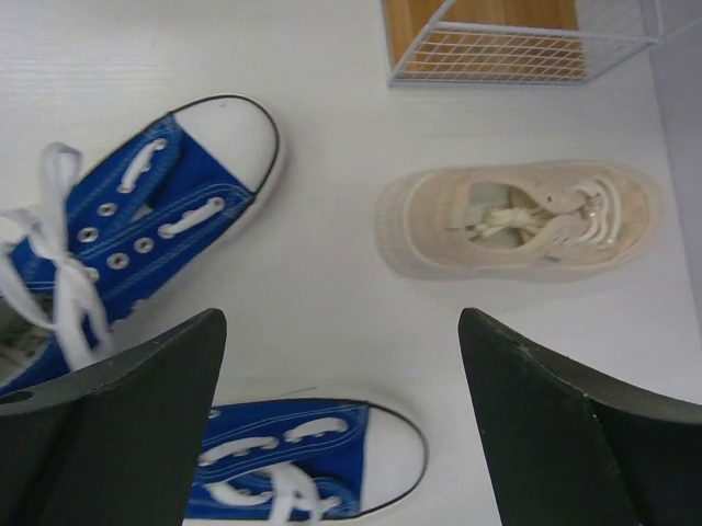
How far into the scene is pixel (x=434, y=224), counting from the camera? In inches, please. about 10.8 inches
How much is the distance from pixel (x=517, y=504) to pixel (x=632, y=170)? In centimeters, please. about 34.7 centimeters
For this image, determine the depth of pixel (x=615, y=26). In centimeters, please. about 41.5 centimeters
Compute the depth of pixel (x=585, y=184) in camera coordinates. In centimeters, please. about 31.5 centimeters
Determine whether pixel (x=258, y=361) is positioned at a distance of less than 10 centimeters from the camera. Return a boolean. false
